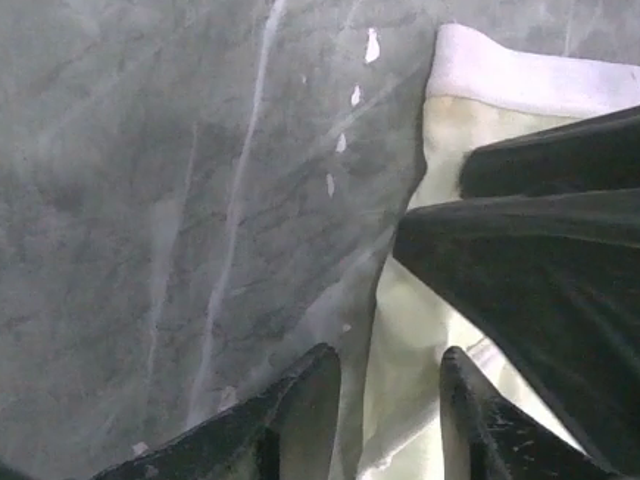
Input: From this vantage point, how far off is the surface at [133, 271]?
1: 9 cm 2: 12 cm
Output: 2
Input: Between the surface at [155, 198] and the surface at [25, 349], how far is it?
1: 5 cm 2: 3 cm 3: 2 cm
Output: 2
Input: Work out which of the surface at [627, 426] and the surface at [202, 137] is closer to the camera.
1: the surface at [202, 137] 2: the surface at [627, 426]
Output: 2
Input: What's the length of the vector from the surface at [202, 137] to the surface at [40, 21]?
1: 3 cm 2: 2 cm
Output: 1
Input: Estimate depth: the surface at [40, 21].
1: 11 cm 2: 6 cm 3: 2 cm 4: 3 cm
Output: 1
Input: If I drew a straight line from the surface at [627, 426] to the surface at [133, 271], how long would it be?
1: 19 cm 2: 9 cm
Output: 2
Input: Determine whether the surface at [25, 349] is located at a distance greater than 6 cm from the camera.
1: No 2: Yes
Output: 2
